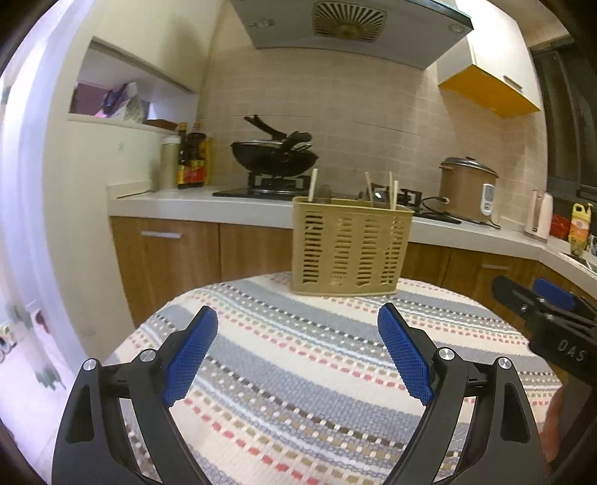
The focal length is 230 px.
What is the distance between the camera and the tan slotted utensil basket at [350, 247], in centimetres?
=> 33.4cm
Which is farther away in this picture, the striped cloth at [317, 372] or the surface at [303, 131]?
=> the surface at [303, 131]
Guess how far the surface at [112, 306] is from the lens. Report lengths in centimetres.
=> 55.2cm
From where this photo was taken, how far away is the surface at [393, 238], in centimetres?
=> 33.4cm
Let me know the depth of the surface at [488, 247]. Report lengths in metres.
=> 0.483m
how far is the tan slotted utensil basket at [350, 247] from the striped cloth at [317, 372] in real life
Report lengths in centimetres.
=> 18.6cm
